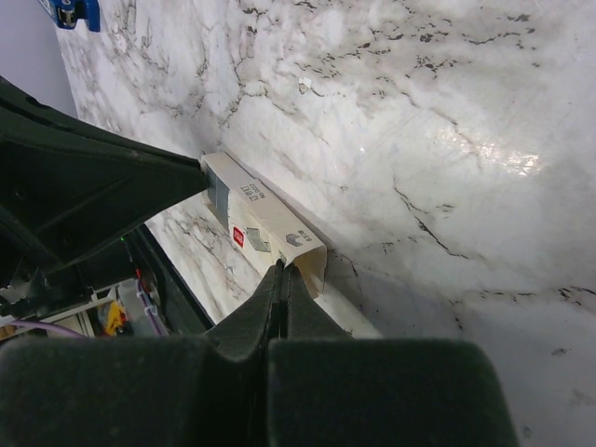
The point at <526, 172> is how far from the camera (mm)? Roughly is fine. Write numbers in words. Seventy-nine millimetres
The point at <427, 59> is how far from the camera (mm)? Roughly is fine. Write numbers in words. Eighty-nine millimetres
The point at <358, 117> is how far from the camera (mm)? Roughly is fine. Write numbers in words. One hundred thirteen millimetres
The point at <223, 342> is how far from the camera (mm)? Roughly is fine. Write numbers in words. Seventy-five millimetres
